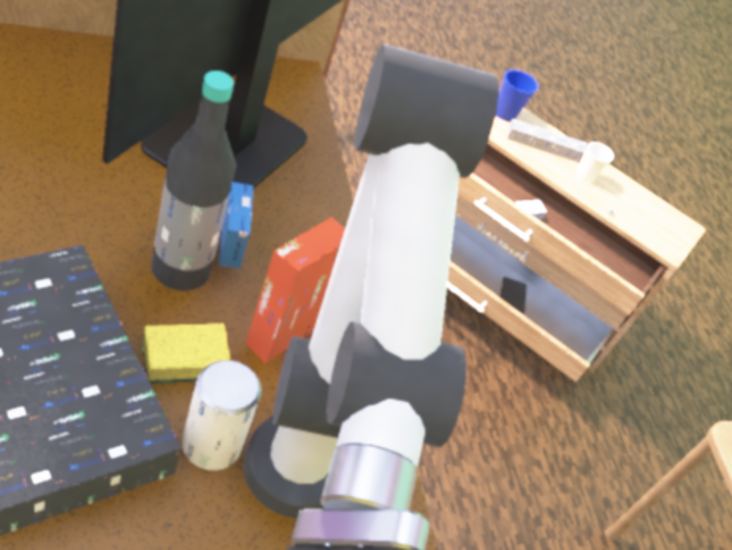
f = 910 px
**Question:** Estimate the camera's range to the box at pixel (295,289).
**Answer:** 1.012 m

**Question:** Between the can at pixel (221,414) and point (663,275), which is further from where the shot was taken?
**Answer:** point (663,275)

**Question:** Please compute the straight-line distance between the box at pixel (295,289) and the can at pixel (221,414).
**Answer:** 0.176 m

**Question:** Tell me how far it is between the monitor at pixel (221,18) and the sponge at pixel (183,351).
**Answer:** 0.403 m

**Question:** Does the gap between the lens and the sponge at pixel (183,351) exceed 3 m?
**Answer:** nope

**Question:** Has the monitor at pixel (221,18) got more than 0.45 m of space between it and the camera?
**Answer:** yep

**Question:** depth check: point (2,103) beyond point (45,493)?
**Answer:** yep

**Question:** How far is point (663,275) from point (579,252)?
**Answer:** 0.273 m

